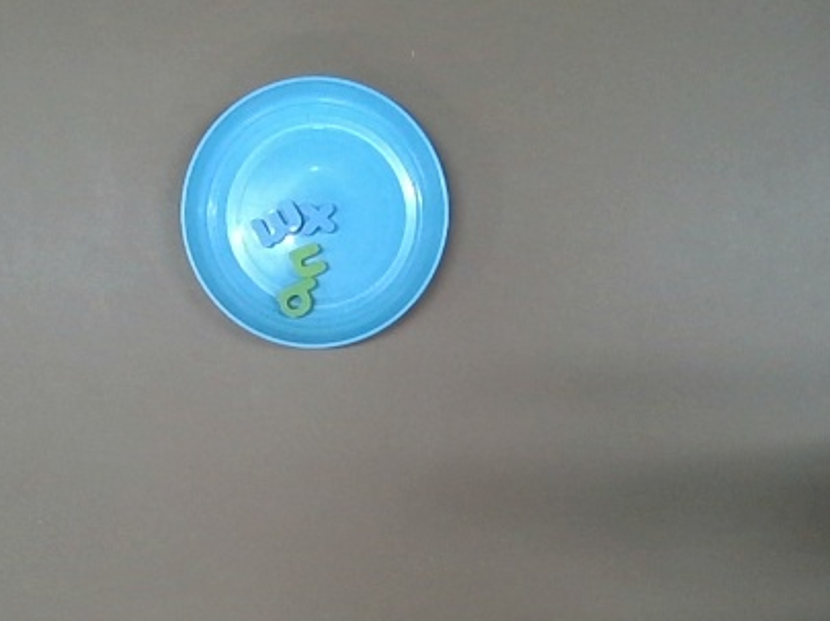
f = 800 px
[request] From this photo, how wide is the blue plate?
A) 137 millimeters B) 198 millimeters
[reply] B) 198 millimeters
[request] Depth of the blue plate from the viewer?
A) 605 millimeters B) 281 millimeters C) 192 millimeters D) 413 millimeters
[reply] A) 605 millimeters
